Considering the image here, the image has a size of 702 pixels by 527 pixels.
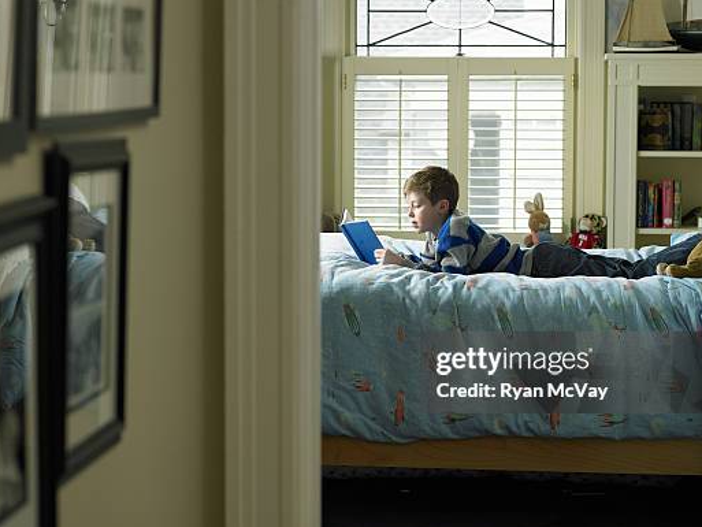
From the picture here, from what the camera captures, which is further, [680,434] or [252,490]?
[680,434]

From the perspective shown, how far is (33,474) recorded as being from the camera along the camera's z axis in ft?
3.55

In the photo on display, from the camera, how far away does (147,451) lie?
1468 mm

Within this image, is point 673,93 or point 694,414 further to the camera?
point 673,93

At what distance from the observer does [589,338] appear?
3597mm

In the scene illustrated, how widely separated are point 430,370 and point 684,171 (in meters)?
3.68

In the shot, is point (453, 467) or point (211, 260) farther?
point (453, 467)

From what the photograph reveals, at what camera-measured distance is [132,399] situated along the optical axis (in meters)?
1.41

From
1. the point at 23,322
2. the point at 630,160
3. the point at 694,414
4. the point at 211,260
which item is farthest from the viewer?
the point at 630,160

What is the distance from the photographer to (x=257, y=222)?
1770mm

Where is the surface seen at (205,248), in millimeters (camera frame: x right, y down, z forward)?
(-206, -21, 1749)

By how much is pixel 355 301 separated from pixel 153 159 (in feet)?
7.24

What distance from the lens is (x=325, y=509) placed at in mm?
3815

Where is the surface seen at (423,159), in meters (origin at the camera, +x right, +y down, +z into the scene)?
(0.40, -0.57, 6.80)

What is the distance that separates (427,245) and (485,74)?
259cm

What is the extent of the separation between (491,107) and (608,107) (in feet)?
2.06

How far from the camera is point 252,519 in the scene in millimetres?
1829

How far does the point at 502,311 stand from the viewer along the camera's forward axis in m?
3.61

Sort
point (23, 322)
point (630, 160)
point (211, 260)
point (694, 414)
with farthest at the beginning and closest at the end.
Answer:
point (630, 160) → point (694, 414) → point (211, 260) → point (23, 322)

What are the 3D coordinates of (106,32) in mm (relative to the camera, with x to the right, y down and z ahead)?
(-250, -236, 1255)

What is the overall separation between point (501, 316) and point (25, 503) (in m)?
2.64

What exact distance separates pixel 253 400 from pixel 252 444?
0.07 meters

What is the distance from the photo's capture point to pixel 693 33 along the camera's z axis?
20.9 feet
